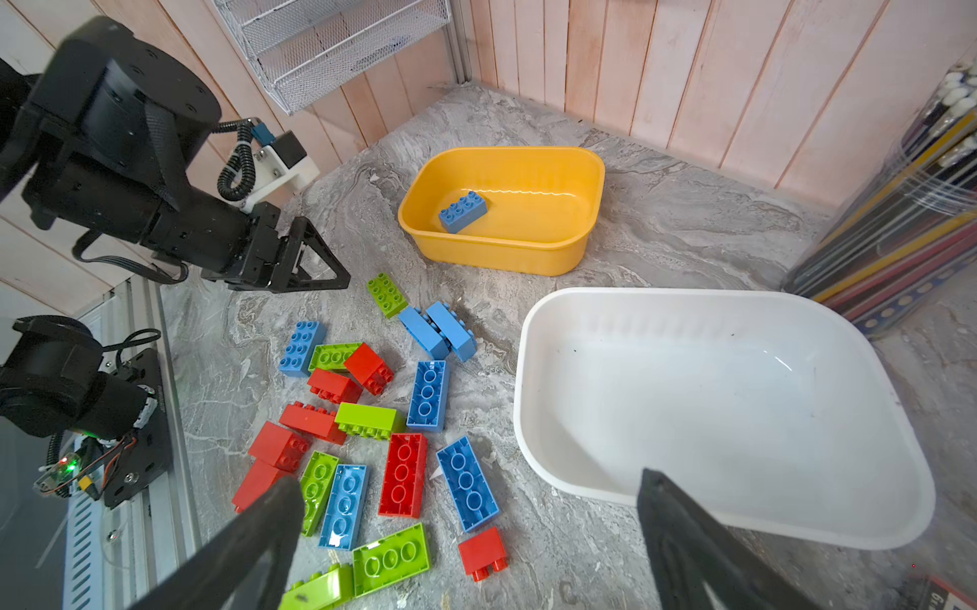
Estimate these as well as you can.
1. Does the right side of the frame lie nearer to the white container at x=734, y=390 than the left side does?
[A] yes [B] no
[A] yes
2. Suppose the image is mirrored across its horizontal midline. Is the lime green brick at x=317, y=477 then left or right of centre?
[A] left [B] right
[A] left
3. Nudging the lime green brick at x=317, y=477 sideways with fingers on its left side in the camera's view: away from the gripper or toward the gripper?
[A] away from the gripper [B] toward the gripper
[B] toward the gripper
